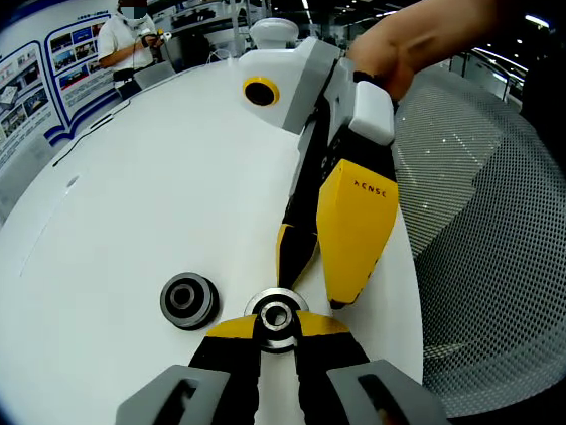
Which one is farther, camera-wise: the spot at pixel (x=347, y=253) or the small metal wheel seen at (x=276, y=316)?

the small metal wheel seen at (x=276, y=316)

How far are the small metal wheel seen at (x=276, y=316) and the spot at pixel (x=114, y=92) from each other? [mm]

around 2723 mm

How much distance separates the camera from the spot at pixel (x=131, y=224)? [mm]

around 202 mm

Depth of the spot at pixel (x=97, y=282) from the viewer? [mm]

around 150 mm

